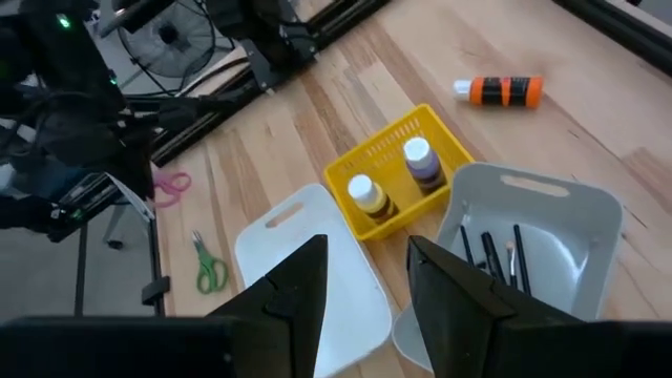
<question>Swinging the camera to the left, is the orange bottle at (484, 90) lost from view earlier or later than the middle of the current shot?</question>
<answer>earlier</answer>
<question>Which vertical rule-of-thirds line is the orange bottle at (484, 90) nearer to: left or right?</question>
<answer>right</answer>
